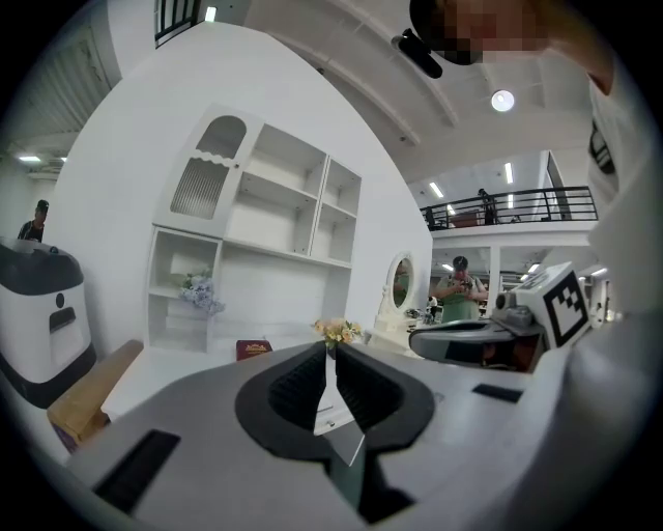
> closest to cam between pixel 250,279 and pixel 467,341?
pixel 467,341
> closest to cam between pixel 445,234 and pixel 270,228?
pixel 270,228
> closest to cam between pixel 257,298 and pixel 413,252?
pixel 257,298
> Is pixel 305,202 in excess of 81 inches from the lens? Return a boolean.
false
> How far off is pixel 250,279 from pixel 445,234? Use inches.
186.3 inches
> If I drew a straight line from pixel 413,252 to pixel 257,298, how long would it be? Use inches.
74.6 inches
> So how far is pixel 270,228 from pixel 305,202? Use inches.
10.4 inches
